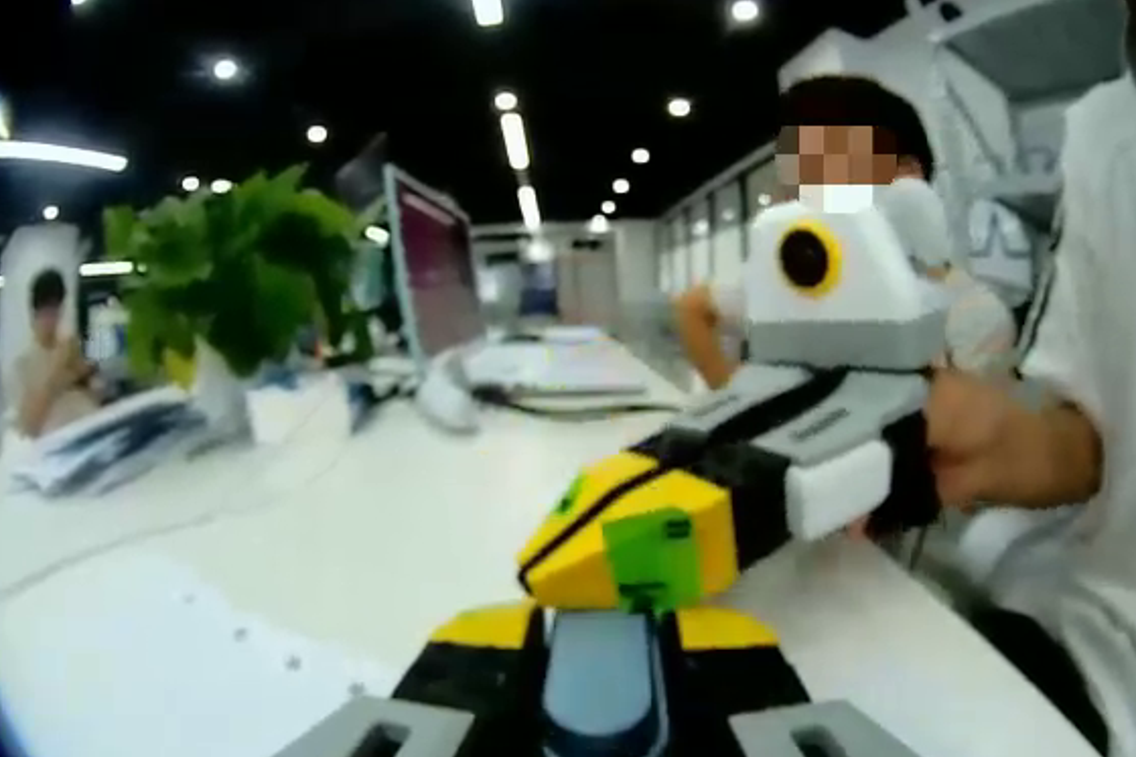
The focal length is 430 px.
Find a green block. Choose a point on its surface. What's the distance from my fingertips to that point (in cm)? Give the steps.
Where the fingertips would meet: at (608, 573), depth ≈ 12.4 cm
Green block: at (652, 557), depth ≈ 9.0 cm
Ahead = object depth - fingertip depth = 9.0 - 12.4 = -3.4 cm
Right of the fingertips ≈ 1.0 cm
Down from the fingertips ≈ -1.8 cm
Total distance = √(ahead² + right² + down²) = √((-3.4)² + 1.0² + (-1.8)²) = 4.0 cm
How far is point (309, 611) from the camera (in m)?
0.12
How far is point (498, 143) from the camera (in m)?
4.08
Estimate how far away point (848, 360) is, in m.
0.14
